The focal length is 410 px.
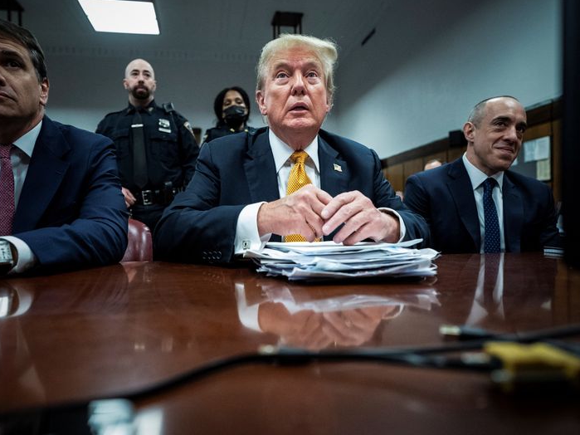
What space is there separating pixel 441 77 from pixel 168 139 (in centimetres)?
324

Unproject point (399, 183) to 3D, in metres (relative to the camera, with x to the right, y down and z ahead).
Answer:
(1.58, -0.50, 5.99)

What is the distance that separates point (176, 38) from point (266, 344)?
7.14 m

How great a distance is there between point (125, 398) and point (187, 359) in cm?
8

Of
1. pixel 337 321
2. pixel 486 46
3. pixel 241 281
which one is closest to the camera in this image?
pixel 337 321

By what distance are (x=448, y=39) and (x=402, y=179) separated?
1.90 m

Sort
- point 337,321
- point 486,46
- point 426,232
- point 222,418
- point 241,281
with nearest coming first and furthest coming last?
point 222,418
point 337,321
point 241,281
point 426,232
point 486,46

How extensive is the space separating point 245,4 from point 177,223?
524 centimetres

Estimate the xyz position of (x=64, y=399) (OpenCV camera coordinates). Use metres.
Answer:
(-0.15, 0.12, 0.26)

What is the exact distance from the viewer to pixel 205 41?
22.3 ft

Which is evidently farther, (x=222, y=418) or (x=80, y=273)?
(x=80, y=273)

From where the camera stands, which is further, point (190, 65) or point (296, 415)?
point (190, 65)

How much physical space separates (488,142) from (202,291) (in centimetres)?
214

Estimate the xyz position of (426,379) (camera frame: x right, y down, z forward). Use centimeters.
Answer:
(9, 11, 29)

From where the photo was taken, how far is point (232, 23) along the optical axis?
611 centimetres

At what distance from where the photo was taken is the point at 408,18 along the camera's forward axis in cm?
543

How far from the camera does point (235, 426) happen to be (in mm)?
231

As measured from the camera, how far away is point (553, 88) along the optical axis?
10.5 ft

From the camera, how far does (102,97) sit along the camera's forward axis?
7062 mm

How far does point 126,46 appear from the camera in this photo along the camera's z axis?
22.4 feet

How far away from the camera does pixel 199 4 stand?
5.46m

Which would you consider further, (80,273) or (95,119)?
(95,119)

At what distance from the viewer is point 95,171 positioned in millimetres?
1311
